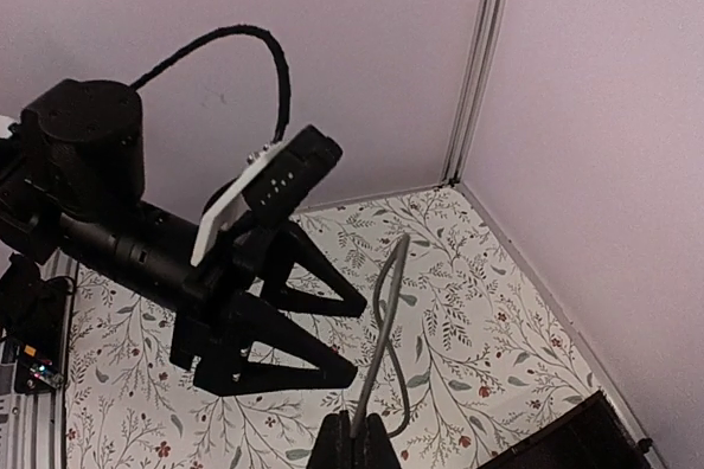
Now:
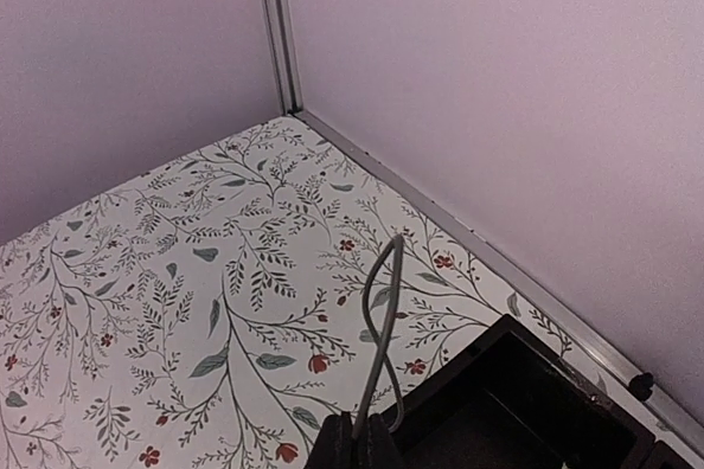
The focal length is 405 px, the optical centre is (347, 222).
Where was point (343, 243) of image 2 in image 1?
[499, 315]
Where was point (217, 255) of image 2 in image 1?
[416, 302]
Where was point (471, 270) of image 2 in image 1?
[570, 352]
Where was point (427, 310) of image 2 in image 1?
[544, 372]
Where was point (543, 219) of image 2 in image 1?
[620, 335]
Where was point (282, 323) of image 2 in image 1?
[464, 362]
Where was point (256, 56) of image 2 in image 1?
[442, 133]
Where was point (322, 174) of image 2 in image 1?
[485, 255]
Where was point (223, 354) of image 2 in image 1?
[426, 375]
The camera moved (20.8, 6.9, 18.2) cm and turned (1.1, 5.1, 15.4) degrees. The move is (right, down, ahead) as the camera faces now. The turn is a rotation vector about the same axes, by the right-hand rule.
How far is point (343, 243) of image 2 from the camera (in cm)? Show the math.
In image 1: (499, 315)
Lens distortion: too large to triangulate
Depth by eye: about 39.0 cm
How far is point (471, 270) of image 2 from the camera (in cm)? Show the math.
In image 1: (570, 352)
Lens distortion: too large to triangulate
Depth by eye: about 35.0 cm
